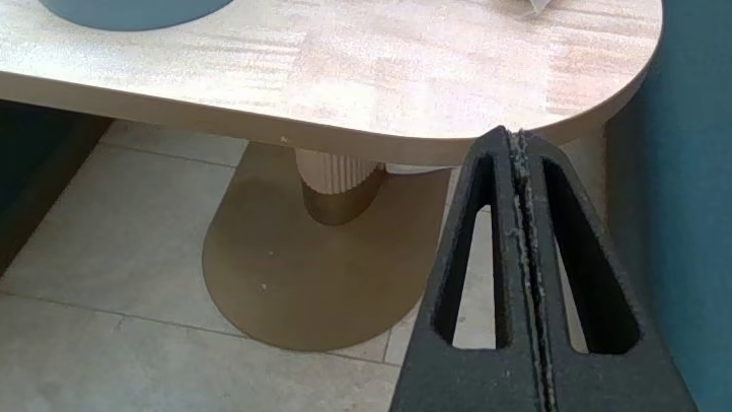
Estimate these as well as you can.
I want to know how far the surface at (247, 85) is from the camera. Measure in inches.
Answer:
about 13.2 inches
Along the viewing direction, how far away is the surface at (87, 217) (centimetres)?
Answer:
about 115.7 centimetres
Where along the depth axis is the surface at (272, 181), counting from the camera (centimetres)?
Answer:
about 119.1 centimetres
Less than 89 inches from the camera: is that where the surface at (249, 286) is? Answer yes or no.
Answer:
yes
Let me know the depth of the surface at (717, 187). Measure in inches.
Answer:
about 27.3 inches
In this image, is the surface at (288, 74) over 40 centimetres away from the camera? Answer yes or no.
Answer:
no
